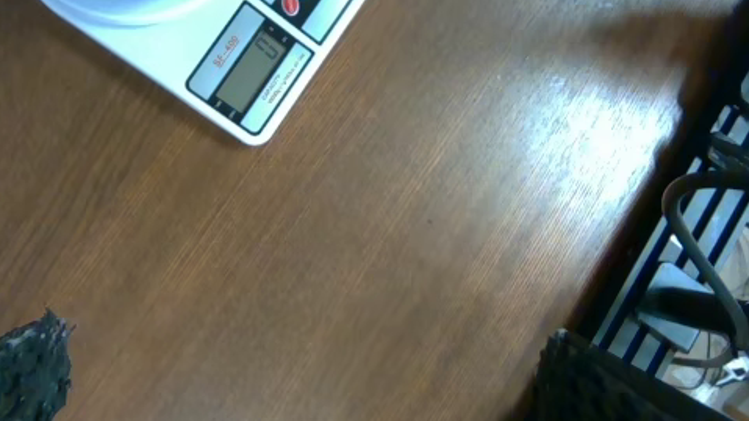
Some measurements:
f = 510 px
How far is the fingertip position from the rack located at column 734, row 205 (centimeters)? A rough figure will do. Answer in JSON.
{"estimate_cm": 42}
